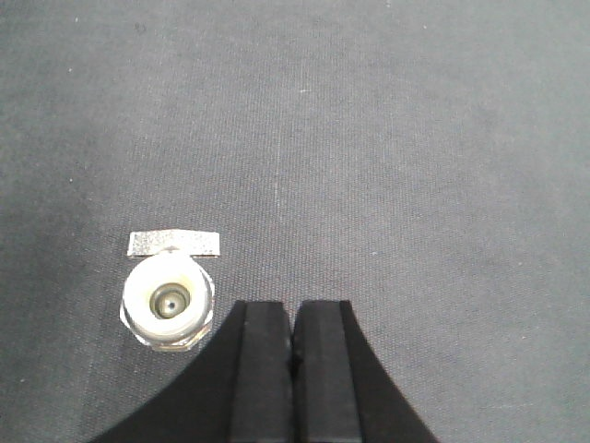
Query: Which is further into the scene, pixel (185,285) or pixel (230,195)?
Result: pixel (230,195)
